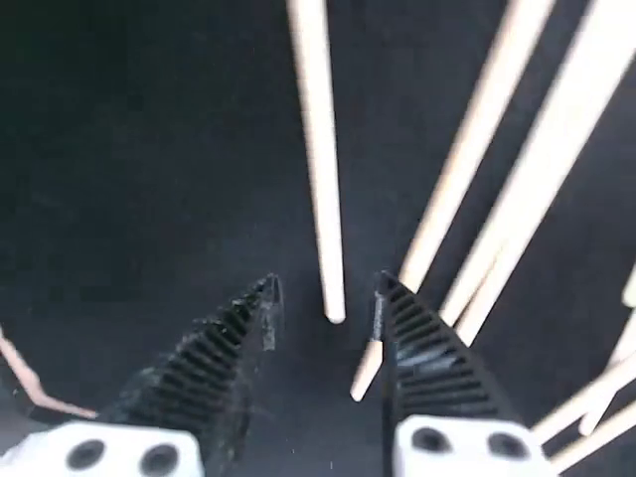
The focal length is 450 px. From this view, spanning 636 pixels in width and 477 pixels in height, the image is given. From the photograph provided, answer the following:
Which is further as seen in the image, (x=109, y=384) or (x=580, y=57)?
(x=109, y=384)

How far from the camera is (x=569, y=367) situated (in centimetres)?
16.1

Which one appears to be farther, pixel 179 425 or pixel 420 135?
pixel 420 135

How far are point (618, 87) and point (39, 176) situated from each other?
0.163 m

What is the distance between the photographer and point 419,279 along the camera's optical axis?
145mm

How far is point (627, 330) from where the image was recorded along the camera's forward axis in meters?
0.153

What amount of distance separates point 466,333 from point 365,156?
0.072m

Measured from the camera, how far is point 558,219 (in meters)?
0.137

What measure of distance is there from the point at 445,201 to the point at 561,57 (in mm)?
47

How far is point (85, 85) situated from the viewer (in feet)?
0.400

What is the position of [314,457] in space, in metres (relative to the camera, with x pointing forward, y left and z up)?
(0.182, -0.001, -0.091)

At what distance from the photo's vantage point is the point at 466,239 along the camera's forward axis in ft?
0.458

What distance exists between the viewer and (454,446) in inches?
2.92

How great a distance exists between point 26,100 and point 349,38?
89 millimetres

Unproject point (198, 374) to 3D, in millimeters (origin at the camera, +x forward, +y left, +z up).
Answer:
(94, 24, -29)

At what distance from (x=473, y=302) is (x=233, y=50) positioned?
10.7cm

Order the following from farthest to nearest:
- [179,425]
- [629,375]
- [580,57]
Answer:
[629,375], [580,57], [179,425]

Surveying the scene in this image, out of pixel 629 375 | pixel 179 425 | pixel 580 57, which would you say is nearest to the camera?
pixel 179 425

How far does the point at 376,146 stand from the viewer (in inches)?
5.04

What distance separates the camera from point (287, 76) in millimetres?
120

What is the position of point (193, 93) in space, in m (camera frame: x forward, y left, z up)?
(0.122, 0.032, 0.037)

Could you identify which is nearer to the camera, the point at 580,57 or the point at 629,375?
the point at 580,57

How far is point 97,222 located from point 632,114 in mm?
157
